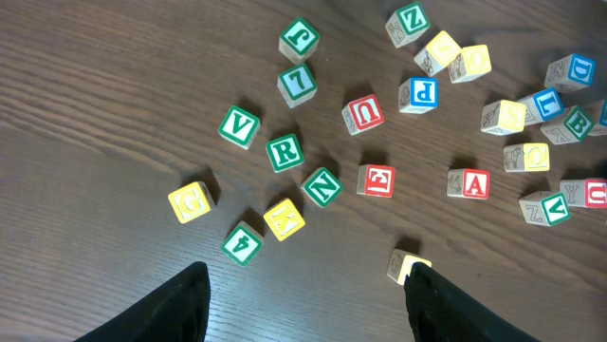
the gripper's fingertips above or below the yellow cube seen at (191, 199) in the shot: below
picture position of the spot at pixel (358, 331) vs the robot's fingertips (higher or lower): lower
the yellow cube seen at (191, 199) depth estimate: 285 millimetres
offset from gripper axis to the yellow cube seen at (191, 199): left: 106 millimetres / down: 77 millimetres
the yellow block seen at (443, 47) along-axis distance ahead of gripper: 275 millimetres
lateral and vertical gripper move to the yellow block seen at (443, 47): right: 144 millimetres / up: 47 millimetres
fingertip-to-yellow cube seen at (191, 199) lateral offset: left: 106 millimetres
